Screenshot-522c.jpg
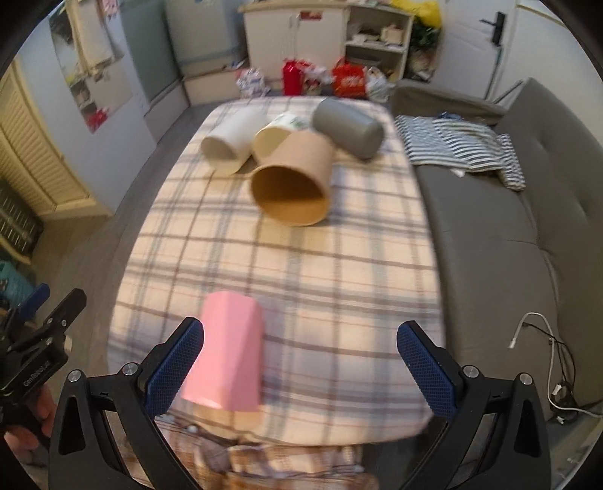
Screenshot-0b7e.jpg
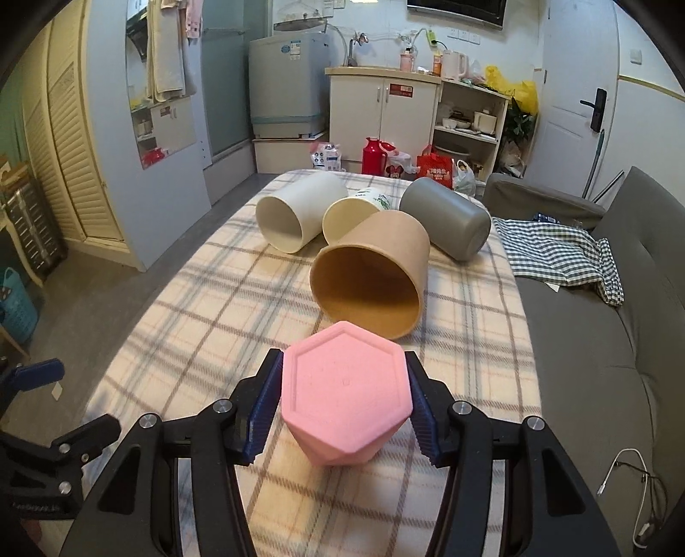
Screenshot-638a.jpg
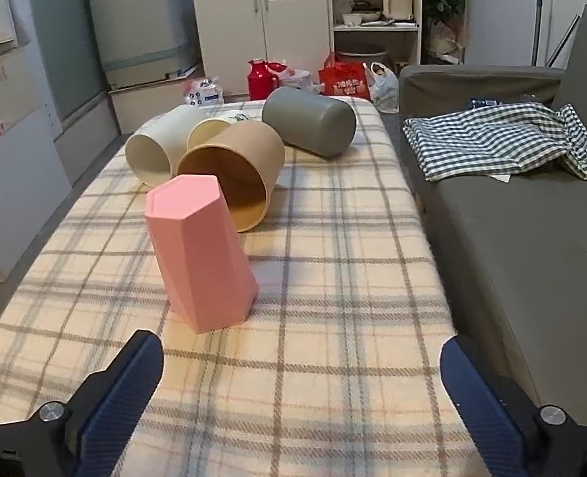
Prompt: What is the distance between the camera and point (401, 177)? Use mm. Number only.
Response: 384

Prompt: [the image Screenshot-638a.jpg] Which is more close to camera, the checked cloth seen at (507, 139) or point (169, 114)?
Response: point (169, 114)

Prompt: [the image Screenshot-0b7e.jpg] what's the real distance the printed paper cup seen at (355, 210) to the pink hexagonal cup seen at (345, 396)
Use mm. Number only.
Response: 205

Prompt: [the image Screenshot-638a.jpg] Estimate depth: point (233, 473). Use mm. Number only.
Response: 172

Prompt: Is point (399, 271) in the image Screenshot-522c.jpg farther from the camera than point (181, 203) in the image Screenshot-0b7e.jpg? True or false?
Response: False

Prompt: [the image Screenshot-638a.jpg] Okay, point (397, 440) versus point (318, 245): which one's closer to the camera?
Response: point (397, 440)

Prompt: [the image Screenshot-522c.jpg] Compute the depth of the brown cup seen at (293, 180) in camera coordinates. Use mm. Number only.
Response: 300

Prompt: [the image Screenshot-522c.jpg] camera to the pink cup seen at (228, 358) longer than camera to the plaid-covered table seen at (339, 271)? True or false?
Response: False

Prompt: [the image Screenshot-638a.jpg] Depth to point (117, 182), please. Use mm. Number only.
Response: 432

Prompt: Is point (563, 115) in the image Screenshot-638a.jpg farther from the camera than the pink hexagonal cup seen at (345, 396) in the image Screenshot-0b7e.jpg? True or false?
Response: True

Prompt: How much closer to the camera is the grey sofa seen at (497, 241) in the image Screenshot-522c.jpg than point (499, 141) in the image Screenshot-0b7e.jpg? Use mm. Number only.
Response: 903

